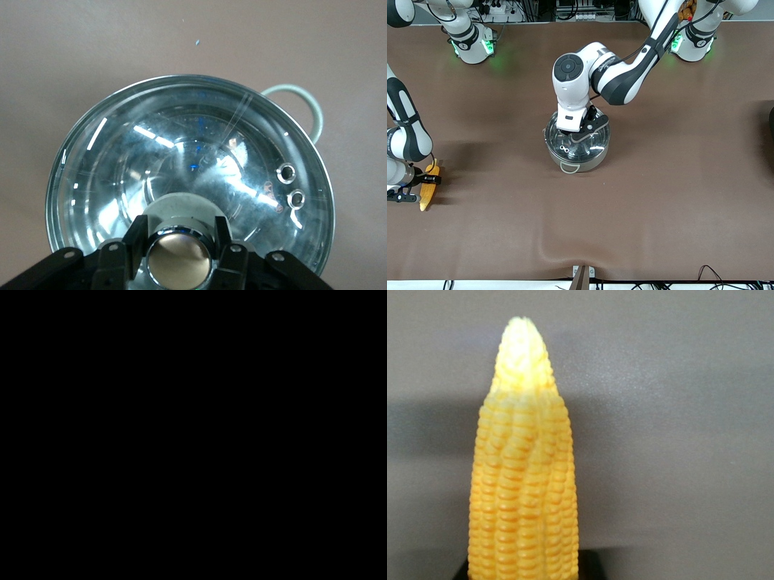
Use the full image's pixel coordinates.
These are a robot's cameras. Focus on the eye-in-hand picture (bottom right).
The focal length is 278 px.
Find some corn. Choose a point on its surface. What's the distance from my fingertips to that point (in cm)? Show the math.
Where the fingertips would meet: at (534, 563), depth: about 16.4 cm
Corn: at (524, 468), depth: about 10.0 cm
Forward = object depth - fingertip depth = 10.0 - 16.4 = -6.4 cm
Right of the fingertips: about 0.1 cm
Down from the fingertips: about -5.8 cm
Straight-line distance = sqrt(forward^2 + right^2 + down^2) = sqrt((-6.4)^2 + 0.1^2 + (-5.8)^2) = 8.6 cm
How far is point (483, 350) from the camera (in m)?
0.130
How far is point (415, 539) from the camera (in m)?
0.148
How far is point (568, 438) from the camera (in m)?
0.109
